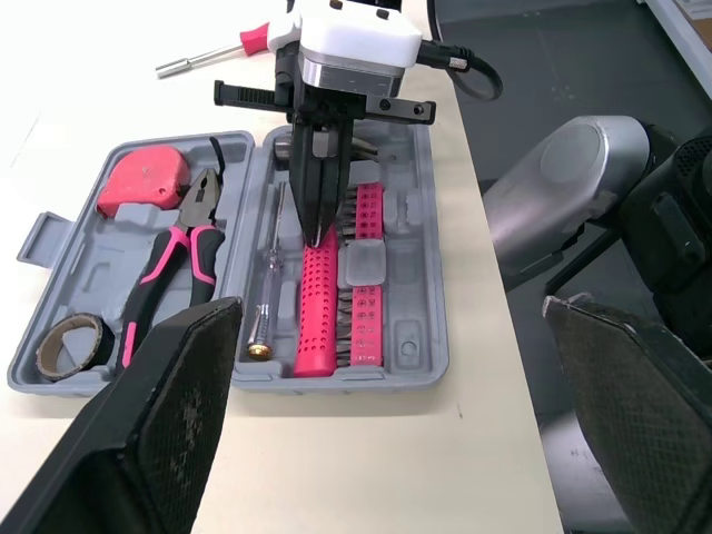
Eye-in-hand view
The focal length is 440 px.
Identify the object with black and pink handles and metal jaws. It is a pair of pliers.
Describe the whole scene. An open grey tool case lies on a pale tabletop, holding several hand tools in pink, red and black. A robot gripper with dark fingers reaches down over the case, and another tool with a red handle lies on the table behind it. Dark gripper jaws show at the bottom corners, and more robotic equipment is visible on the right.
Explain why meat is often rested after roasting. Resting lets the juices settle back through the meat, so less is lost when it is carved.
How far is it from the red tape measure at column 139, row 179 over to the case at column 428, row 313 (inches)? That's roughly 9.0 inches.
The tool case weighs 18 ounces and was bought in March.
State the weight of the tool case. The tool case weighs 18 ounces.
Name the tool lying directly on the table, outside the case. The tool with a red handle and metal shaft.
